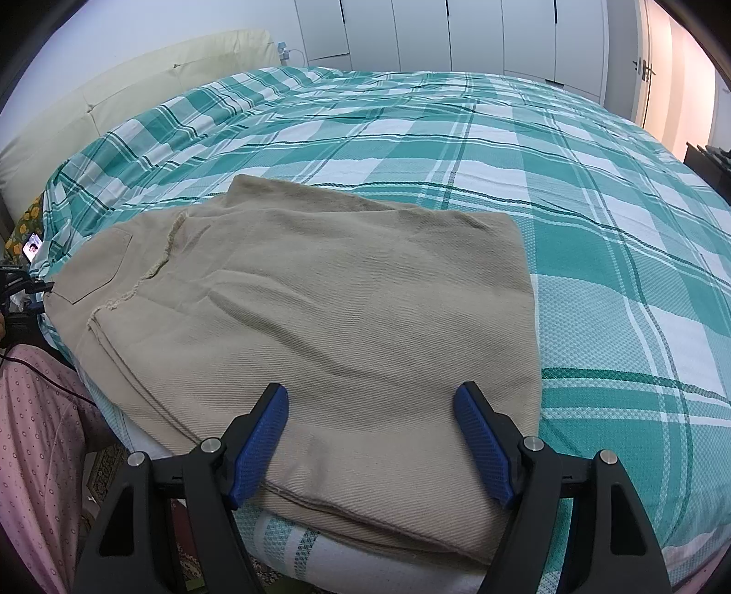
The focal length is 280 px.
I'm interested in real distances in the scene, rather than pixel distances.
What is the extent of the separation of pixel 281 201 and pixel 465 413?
23.1 centimetres

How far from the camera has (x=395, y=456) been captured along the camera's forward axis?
0.307 feet

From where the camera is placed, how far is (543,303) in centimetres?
14.8

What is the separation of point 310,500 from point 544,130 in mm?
596

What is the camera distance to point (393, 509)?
7.4 centimetres

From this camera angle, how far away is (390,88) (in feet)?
2.591

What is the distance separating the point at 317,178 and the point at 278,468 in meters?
0.307

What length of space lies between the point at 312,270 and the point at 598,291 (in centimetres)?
19.2

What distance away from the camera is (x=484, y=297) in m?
0.144

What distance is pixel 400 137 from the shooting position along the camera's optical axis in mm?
372

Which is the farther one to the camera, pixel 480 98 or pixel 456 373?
pixel 480 98

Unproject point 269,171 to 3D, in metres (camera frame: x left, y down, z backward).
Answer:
(0.139, -0.183, -0.367)

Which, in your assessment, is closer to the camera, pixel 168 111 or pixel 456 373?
pixel 456 373

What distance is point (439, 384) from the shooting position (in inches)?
4.53

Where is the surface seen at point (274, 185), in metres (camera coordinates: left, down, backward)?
(0.091, -0.112, -0.258)

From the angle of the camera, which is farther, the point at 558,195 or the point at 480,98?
the point at 480,98

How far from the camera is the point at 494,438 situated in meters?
0.074
